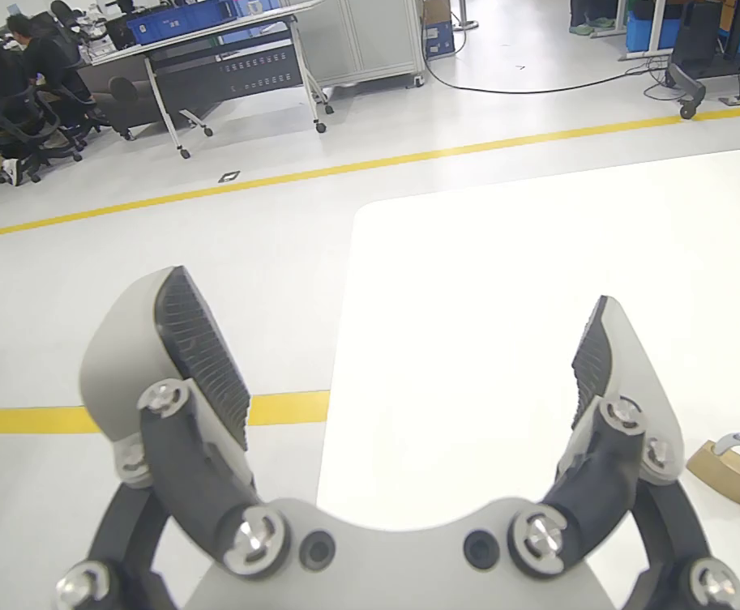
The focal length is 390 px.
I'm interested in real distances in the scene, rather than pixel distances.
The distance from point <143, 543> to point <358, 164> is 7.5 feet.
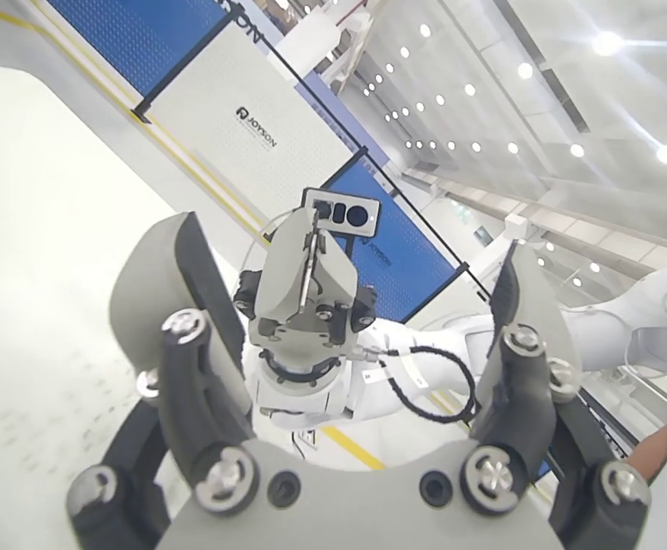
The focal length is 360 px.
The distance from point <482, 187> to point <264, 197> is 20.8 feet.
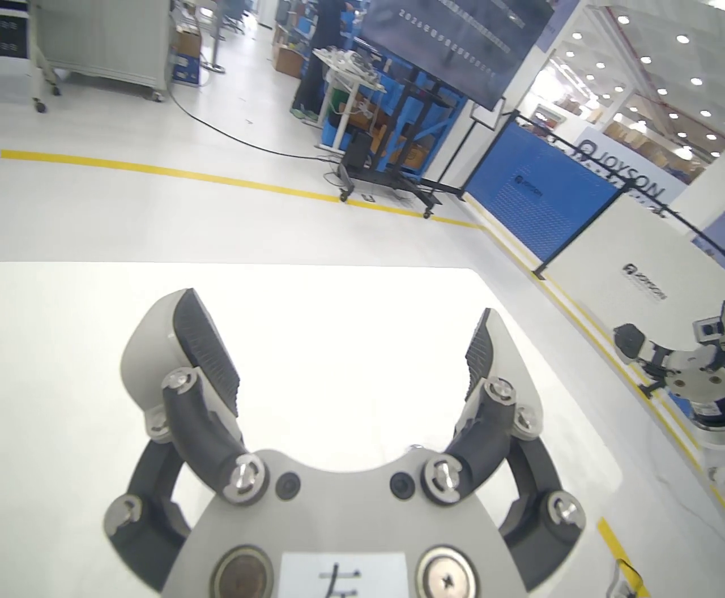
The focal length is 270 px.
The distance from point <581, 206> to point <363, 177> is 6.8 feet.
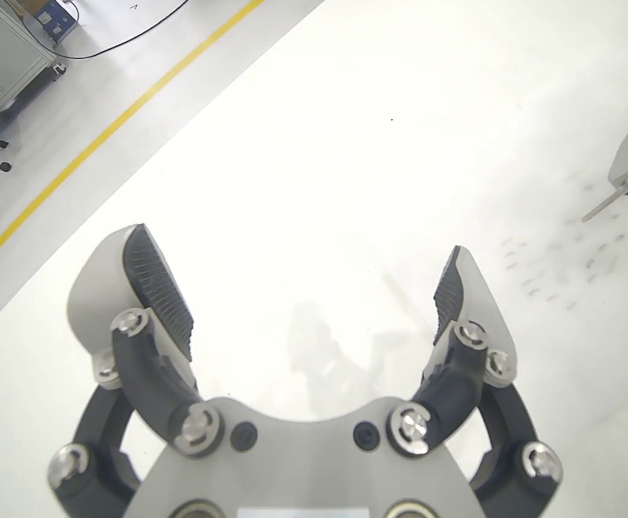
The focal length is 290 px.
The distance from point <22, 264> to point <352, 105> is 6.7 feet.
